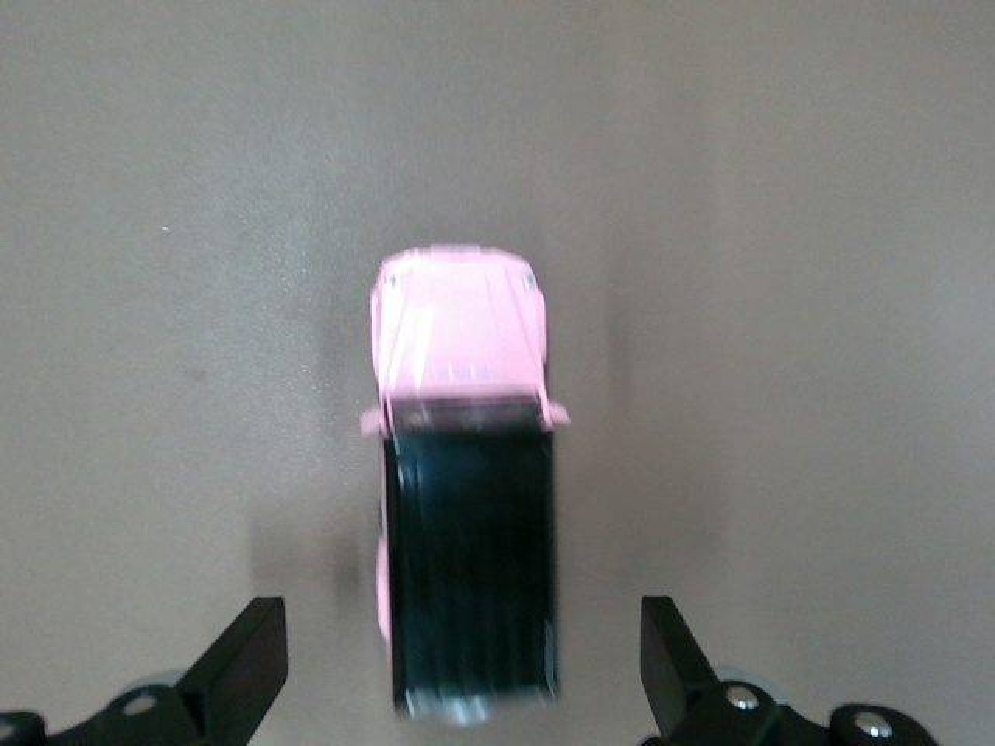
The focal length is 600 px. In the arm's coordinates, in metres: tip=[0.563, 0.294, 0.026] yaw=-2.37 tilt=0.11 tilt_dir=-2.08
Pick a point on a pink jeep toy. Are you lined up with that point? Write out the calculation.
Pink jeep toy: pixel (464, 418)
Spot straight below the gripper: (464, 607)
Offset right in the image ≈ 0.000 m
Offset up in the image ≈ 0.054 m
Image right, in the arm's axes = (cos(yaw), sin(yaw)) = (cos(-2.37), sin(-2.37)) = (-0.717, -0.697)
Image up, in the arm's axes = (-sin(yaw), cos(yaw)) = (0.697, -0.717)
Move = offset right × image right + offset up × image up = 0.000 × (-0.717, -0.697) + 0.054 × (0.697, -0.717) = (0.038, -0.039) m
Goal = tip + move = (0.563, 0.294) + (0.038, -0.039) = (0.601, 0.255) m
Length of the move = √(0.038² + (-0.039)²) = 0.054 m
Lined up (within 0.02 m)? 0.054 ≥ 0.02, so no
